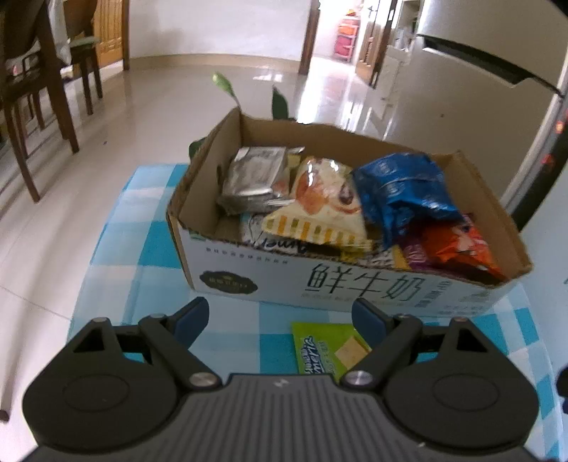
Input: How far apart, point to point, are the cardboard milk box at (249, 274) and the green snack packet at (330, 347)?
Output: 7.6 centimeters
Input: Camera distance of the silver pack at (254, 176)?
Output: 21.8 centimeters
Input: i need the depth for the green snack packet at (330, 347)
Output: 17.0 centimeters
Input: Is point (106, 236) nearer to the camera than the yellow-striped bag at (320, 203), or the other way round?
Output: The yellow-striped bag at (320, 203)
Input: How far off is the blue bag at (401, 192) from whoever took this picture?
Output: 17.6 centimeters
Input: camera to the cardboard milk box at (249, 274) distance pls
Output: 17.2 centimeters
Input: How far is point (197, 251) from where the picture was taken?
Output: 15.9 centimeters
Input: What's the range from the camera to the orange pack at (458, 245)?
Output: 17.0 centimeters
